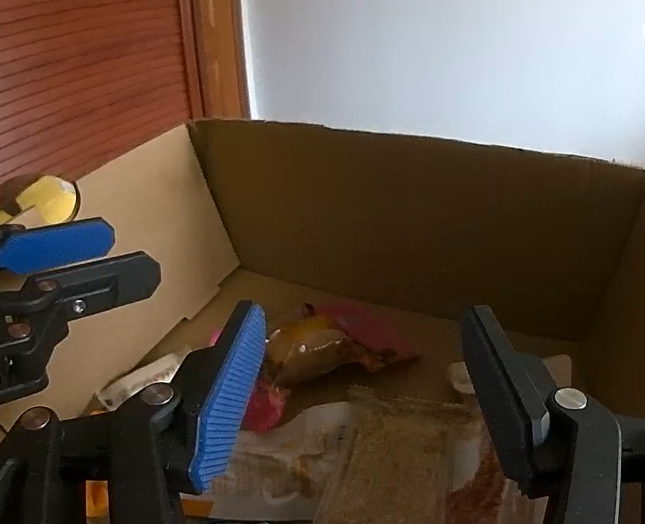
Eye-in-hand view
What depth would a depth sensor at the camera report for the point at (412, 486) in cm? 16.2 cm
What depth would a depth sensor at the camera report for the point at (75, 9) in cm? 68.6 cm
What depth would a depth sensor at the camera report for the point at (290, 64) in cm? 198.1 cm
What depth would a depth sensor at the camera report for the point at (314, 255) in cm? 31.3 cm
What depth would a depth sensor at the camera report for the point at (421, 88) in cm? 176.4 cm
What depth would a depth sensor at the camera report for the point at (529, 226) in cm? 22.4 cm
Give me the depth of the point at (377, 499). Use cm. 15.9 cm
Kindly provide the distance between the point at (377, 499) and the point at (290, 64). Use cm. 211.2 cm
